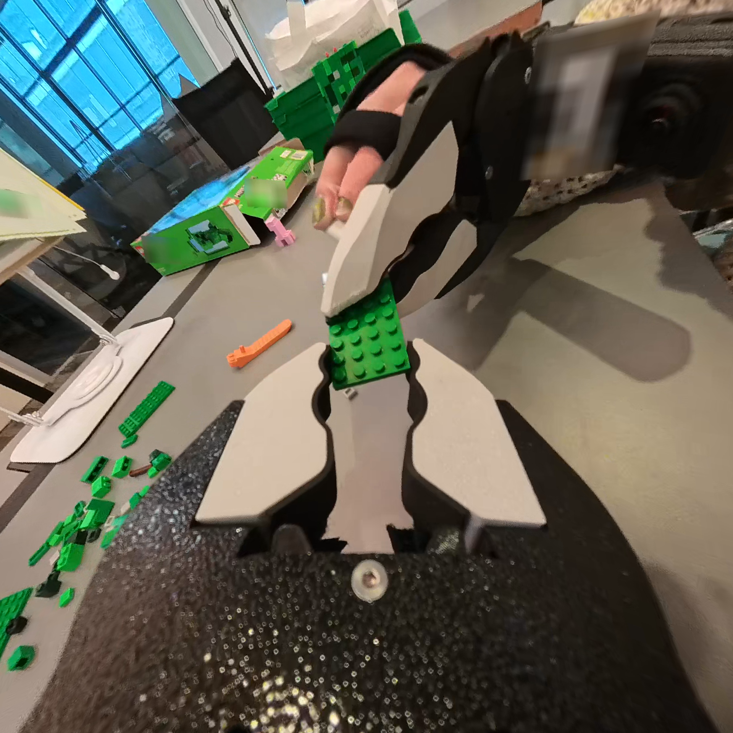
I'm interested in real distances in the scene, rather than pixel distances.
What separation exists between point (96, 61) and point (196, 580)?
569.6cm

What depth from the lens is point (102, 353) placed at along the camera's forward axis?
0.490 m

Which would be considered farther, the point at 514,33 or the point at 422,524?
the point at 514,33

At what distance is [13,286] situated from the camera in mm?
2743

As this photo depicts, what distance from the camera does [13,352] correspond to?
281.8 centimetres

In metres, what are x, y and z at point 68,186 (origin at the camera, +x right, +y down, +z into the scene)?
(-3.534, -2.138, 3.652)

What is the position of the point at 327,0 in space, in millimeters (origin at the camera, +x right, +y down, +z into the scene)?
(-61, -576, 484)

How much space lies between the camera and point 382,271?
13.3cm

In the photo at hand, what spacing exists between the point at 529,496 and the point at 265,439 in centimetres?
6.4

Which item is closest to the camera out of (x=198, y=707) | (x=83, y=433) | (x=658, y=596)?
(x=198, y=707)

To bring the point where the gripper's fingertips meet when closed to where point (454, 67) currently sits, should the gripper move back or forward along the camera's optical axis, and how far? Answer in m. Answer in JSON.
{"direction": "back", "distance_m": 0.027}

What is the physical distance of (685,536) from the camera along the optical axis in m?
0.112

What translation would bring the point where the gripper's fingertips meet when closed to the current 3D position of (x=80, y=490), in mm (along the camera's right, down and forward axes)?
(-271, 127, 147)

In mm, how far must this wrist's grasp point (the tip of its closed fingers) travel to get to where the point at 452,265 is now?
68

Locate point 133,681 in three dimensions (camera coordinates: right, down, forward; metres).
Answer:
(-0.030, 0.041, 0.040)

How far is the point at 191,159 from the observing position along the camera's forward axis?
3.465m

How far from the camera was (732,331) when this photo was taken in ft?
0.478

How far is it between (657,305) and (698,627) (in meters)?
0.146

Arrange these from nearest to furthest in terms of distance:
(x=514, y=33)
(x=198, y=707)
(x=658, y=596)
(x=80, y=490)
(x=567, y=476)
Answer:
(x=198, y=707), (x=567, y=476), (x=658, y=596), (x=514, y=33), (x=80, y=490)

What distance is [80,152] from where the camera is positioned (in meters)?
3.878

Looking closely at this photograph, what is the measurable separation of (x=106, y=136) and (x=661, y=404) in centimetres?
581.7

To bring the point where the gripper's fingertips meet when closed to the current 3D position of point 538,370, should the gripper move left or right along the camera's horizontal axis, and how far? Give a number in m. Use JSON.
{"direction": "right", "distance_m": 0.097}

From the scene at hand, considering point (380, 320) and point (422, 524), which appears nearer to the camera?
point (422, 524)

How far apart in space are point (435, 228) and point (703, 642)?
0.181 m

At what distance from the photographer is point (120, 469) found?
0.271 meters

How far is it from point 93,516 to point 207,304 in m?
0.292
